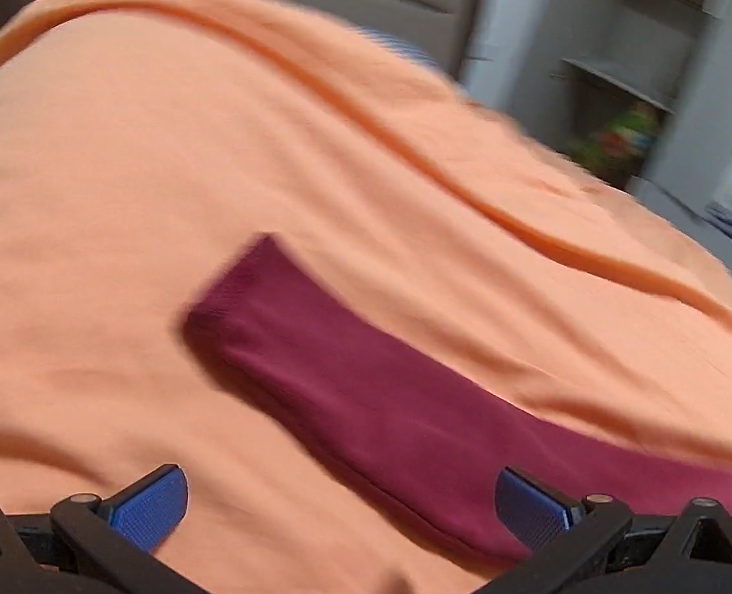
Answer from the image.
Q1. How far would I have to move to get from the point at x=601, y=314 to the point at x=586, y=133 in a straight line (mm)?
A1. 3154 mm.

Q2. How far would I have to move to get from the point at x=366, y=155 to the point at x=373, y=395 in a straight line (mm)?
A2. 176 mm.

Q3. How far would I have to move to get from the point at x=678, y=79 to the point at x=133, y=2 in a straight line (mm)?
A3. 3268 mm.

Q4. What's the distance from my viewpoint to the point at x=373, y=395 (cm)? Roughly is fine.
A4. 21 cm.

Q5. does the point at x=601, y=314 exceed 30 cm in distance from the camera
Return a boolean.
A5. True

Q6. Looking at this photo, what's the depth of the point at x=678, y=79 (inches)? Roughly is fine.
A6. 96 in.

